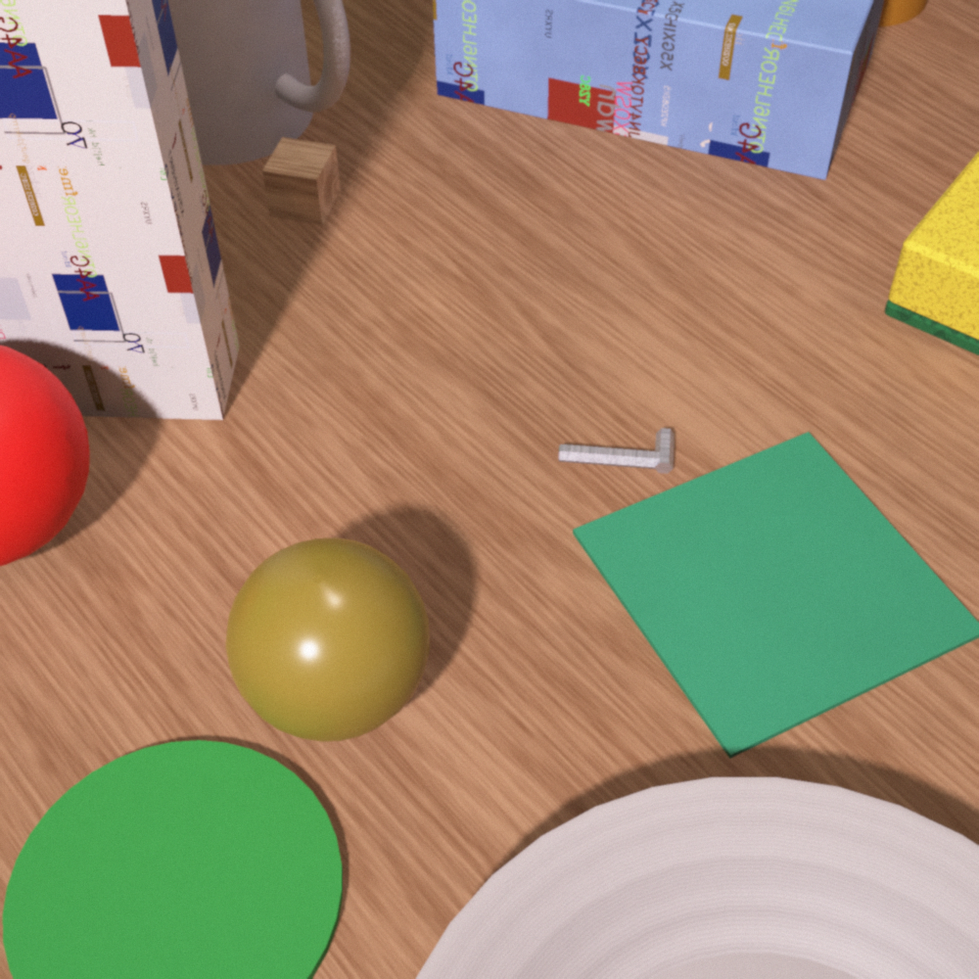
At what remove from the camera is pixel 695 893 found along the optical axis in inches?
14.14

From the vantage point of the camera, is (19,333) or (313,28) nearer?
(19,333)

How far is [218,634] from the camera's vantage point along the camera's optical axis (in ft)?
1.394

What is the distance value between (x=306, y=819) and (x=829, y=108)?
339 mm

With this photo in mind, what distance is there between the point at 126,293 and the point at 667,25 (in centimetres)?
24.0

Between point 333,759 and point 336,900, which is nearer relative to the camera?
point 336,900

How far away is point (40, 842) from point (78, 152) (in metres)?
0.193

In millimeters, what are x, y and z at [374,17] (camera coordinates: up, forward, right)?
(220, 645, -54)

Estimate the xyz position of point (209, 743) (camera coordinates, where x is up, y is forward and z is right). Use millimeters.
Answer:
(-73, 396, -80)

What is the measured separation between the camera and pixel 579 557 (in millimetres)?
442

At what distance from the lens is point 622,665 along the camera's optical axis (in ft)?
1.366

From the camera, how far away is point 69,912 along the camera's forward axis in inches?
14.34

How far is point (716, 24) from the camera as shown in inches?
20.92

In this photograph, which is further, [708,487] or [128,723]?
[708,487]

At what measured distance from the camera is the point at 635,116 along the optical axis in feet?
1.883

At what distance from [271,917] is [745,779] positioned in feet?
0.425

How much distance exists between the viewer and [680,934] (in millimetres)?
356

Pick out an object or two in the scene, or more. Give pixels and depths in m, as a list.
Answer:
- hex key (625, 456): 0.463 m
- tile (774, 590): 0.430 m
